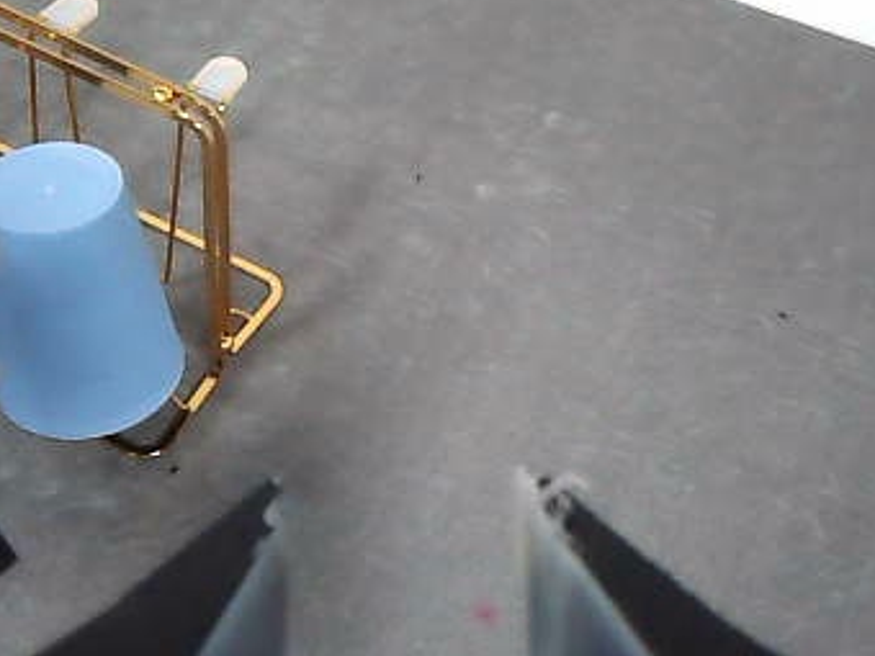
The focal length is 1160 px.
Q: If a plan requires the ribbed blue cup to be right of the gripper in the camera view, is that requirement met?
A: no
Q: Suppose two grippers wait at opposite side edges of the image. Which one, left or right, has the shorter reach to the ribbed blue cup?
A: left
